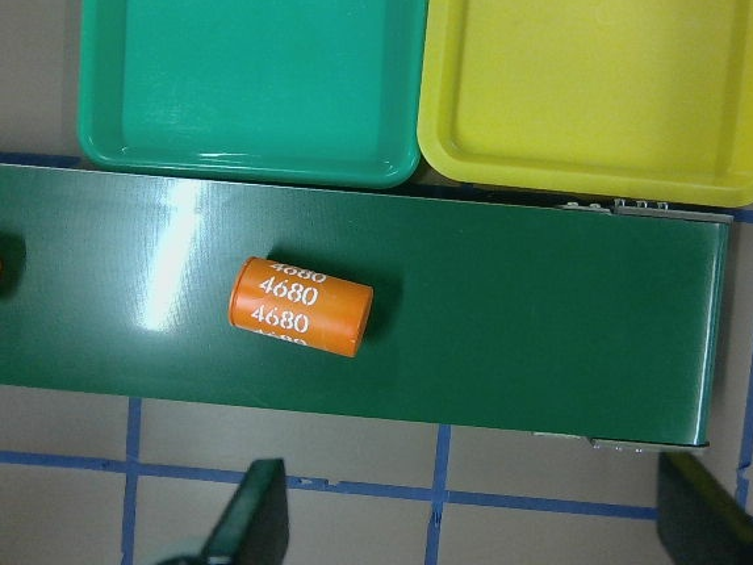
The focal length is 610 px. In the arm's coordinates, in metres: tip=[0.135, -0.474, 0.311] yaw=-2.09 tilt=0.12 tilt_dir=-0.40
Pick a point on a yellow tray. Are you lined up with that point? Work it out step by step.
Yellow tray: at (602, 65)
Spot straight below the gripper: (448, 338)
Offset right in the image: about 0.123 m
Offset up in the image: about 0.197 m
Image right, in the arm's axes = (cos(yaw), sin(yaw)) = (cos(-2.09), sin(-2.09)) = (-0.496, -0.868)
Image up, in the arm's axes = (-sin(yaw), cos(yaw)) = (0.868, -0.496)
Move = offset right * image right + offset up * image up = 0.123 * (-0.496, -0.868) + 0.197 * (0.868, -0.496) = (0.110, -0.204) m
Goal = tip + move = (0.135, -0.474) + (0.110, -0.204) = (0.245, -0.678) m
Distance to move = sqrt(0.110^2 + (-0.204)^2) = 0.232 m
Lined up (within 0.02 m)? 0.232 >= 0.02, so no
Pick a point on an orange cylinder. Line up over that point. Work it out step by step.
Orange cylinder: at (281, 301)
Spot straight below the gripper: (448, 338)
Offset right in the image: about -0.103 m
Offset up in the image: about 0.030 m
Image right, in the arm's axes = (cos(yaw), sin(yaw)) = (cos(-2.09), sin(-2.09)) = (-0.496, -0.868)
Image up, in the arm's axes = (-sin(yaw), cos(yaw)) = (0.868, -0.496)
Move = offset right * image right + offset up * image up = -0.103 * (-0.496, -0.868) + 0.030 * (0.868, -0.496) = (0.077, 0.075) m
Goal = tip + move = (0.135, -0.474) + (0.077, 0.075) = (0.212, -0.399) m
Distance to move = sqrt(0.077^2 + 0.075^2) = 0.107 m
Lined up already (within 0.02 m)? 0.107 >= 0.02, so no
